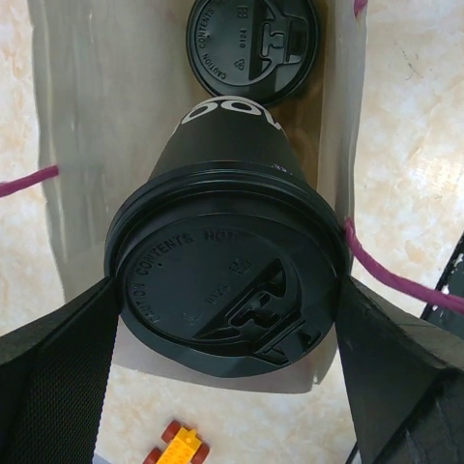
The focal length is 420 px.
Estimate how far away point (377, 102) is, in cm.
37.2
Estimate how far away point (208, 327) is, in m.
0.153
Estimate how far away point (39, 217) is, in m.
0.556
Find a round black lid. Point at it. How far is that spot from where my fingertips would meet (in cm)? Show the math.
Where the fingertips would meet: pixel (228, 286), depth ≈ 14.9 cm
Round black lid: pixel (250, 36), depth ≈ 26.7 cm
Forward = object depth - fingertip depth = 26.7 - 14.9 = 11.8 cm
Right of the fingertips ≈ 1.5 cm
Down from the fingertips ≈ -14.5 cm
Total distance = √(forward² + right² + down²) = √(11.8² + 1.5² + (-14.5)²) = 18.8 cm
